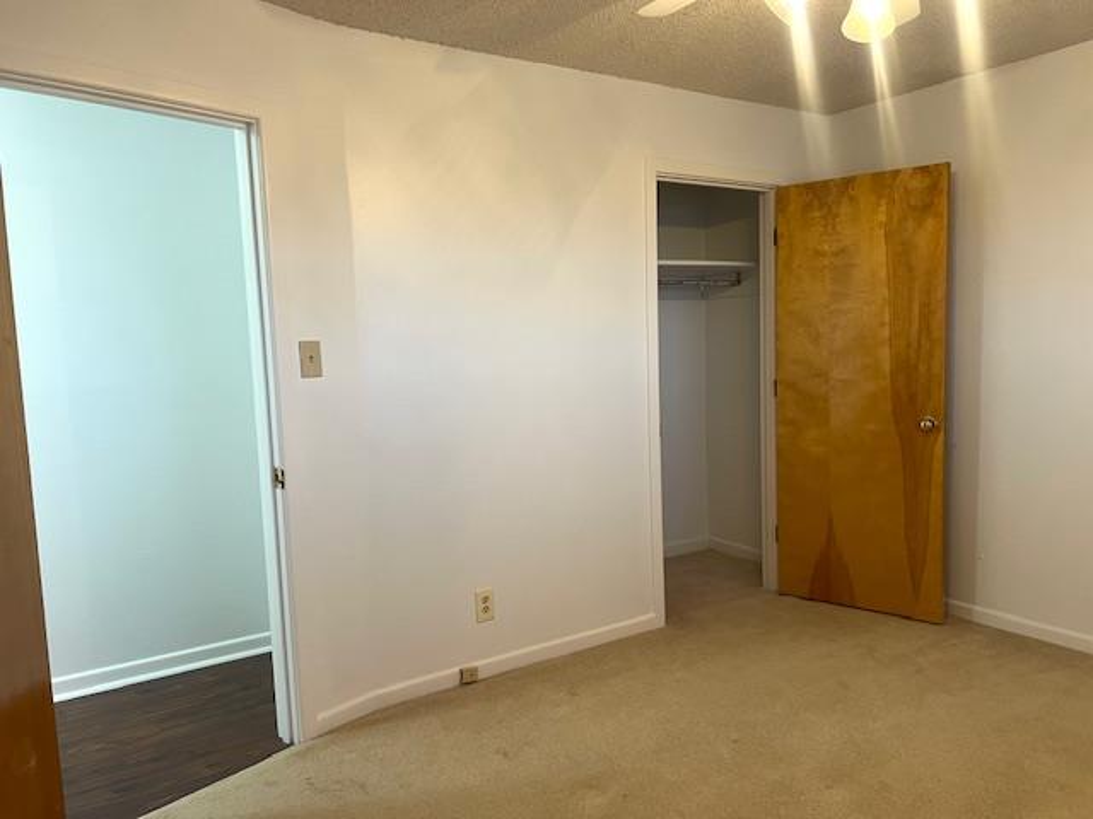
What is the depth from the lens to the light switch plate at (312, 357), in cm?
247.5
